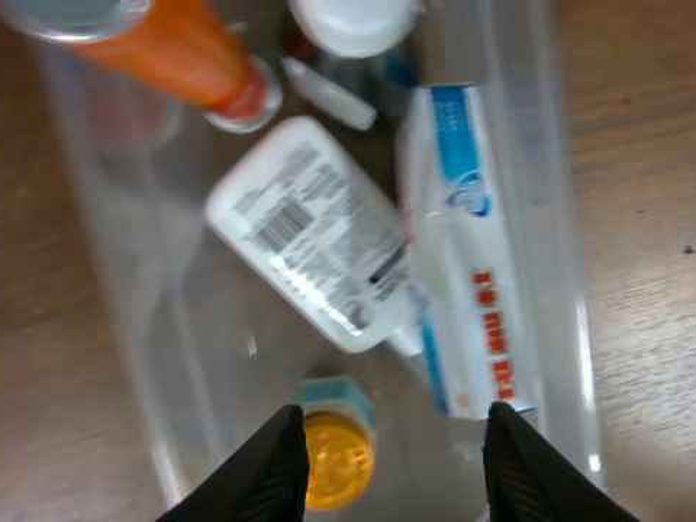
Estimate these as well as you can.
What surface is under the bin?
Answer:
The bin is on a brown wooden surface.
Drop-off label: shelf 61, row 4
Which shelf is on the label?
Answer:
The label says shelf 61.
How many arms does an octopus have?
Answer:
An octopus has eight arms.
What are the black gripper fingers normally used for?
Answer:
They are used for grasping and picking up objects.
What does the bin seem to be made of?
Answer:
It seems to be made of clear plastic.
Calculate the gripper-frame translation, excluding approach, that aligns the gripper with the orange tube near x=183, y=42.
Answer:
Shift 4.8 cm to the left and 7.0 cm up.
